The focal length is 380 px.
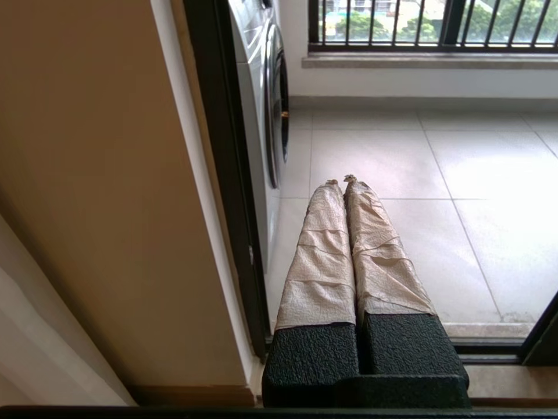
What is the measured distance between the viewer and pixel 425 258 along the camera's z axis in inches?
51.54

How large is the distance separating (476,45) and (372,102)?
65.3cm

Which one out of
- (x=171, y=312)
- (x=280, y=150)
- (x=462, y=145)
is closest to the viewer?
(x=171, y=312)

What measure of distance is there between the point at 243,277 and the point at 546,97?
2.226 m

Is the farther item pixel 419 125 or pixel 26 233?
pixel 419 125

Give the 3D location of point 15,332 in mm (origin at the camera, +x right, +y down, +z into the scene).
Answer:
(-376, 177, 561)

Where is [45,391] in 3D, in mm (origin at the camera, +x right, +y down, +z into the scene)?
(-370, 290, 617)

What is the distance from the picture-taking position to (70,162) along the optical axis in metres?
0.515

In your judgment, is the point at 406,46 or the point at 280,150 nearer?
the point at 280,150

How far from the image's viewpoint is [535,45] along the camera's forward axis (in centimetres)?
198.5

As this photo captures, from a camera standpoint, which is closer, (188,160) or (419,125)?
(188,160)

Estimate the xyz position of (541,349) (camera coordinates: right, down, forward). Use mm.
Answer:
(658, 351, 869)

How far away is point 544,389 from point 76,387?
1024 millimetres

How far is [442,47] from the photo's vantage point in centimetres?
204.4

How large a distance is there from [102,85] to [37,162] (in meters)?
0.162

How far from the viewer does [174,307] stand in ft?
2.373

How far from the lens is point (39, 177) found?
21.12 inches

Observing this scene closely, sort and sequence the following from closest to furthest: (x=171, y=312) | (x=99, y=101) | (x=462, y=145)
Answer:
(x=99, y=101) < (x=171, y=312) < (x=462, y=145)

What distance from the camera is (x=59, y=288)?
0.703 metres

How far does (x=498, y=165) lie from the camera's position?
5.540 ft

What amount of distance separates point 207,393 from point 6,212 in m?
0.624

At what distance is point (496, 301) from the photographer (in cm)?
115.8

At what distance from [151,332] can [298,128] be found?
1.491m
